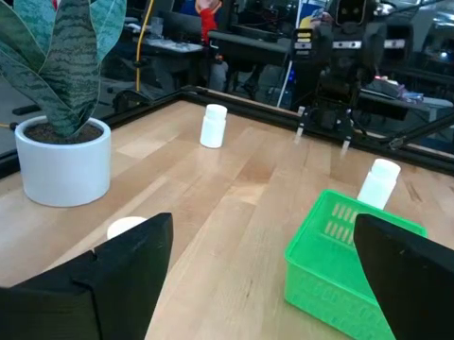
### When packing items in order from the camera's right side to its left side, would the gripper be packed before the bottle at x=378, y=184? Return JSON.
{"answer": "no"}

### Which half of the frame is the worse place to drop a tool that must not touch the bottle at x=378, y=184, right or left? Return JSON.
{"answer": "right"}

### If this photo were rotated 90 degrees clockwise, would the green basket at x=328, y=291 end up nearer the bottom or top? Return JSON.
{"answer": "bottom"}

